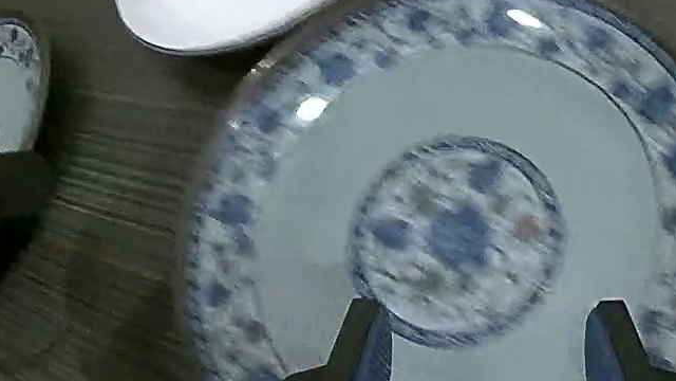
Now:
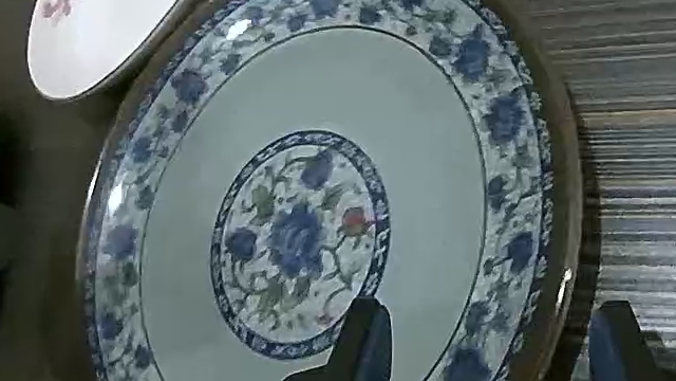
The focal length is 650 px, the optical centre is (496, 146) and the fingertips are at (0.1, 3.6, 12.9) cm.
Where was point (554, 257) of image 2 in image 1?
out of view
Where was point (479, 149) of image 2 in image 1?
[655, 182]
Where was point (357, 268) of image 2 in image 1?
[527, 269]
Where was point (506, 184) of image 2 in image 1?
out of view
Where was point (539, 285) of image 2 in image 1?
out of view
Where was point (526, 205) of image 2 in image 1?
out of view
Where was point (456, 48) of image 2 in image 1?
[639, 93]
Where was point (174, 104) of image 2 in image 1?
[316, 83]
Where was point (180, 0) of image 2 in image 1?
out of view
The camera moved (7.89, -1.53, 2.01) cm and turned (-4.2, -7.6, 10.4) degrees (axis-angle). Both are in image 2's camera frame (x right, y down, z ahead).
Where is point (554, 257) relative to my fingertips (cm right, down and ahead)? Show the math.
In image 1: out of view, so can't triangulate
Estimated depth ≈ 13.9 cm
Right of the camera = (x - centre x) × depth / focal length = (554 - 496) × 13.9 / 650 = 1.2 cm
Down from the camera = (y - centre y) × depth / focal length = (257 - 146) × 13.9 / 650 = 2.4 cm
From the fingertips = (right, down, depth) - fingertips = (1.2, 2.4, 13.9) - (0.1, 3.6, 12.9) = (1.1, -1.2, 1.0) cm
Would closing now pinch that exact spot? maybe
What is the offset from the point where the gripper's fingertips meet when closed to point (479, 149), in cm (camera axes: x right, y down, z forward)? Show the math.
In image 1: (655, 182)
Lens distortion: small
With the camera's turn undone = (655, 182) rotated by (4.2, 7.6, -10.4) degrees = (749, 96)
Disparity in x = 749 - 479 = 270 px
Pixels from centre = 749 - 496 = 253 px
Depth = (focal length × move right - pixels from centre × move ahead) / disparity = (650 × 7.89 - 253 × 2.01) / 270 = (5128.5 - 508.53) / 270 = 4619.97 / 270 = 17.1 cm
Right of the camera = (x - centre x) × depth / focal length = (479 - 496) × 17.1 / 650 = -0.4 cm
Down from the camera = (y - centre y) × depth / focal length = (149 - 146) × 17.1 / 650 = 0.1 cm
From the fingertips = (right, down, depth) - fingertips = (-0.4, 0.1, 17.1) - (0.1, 3.6, 12.9) = (-0.5, -3.5, 4.2) cm
Would closing now pinch that exact spot? no
